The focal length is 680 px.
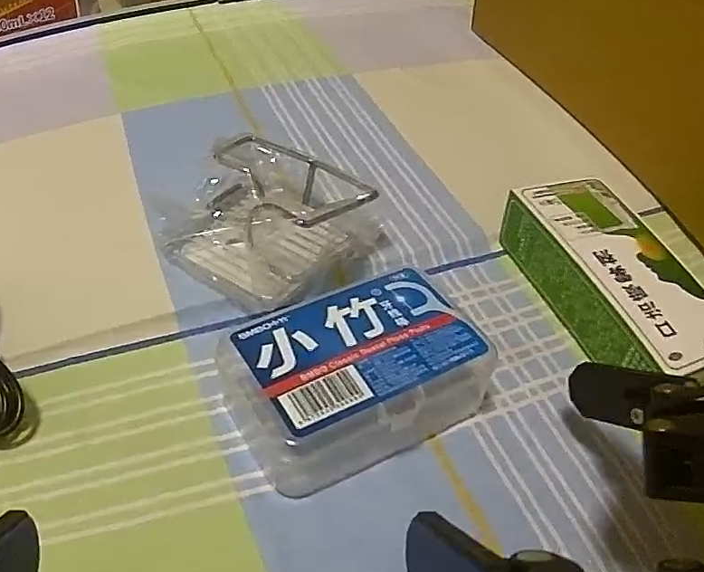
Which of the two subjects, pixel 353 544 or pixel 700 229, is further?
pixel 700 229

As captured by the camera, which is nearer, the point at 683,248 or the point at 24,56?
the point at 683,248

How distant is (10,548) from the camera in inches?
4.22

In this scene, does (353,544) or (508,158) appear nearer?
(353,544)

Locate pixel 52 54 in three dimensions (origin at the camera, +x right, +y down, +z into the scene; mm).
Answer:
(-197, -164, 412)

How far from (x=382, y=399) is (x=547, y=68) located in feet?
0.970

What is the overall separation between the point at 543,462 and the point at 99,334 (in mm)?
171

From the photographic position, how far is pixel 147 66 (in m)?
0.402

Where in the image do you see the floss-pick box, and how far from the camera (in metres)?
(356, 379), 0.206 metres

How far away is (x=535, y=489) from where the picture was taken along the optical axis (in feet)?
0.707

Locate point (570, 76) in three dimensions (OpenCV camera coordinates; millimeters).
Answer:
(138, -130, 391)

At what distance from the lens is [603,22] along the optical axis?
1.137ft

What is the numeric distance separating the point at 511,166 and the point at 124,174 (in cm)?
20.0

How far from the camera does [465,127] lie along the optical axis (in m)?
0.376

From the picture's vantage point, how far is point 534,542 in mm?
201

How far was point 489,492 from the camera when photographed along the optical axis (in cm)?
21.3

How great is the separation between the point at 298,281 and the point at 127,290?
0.070m

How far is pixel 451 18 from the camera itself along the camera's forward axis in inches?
19.52
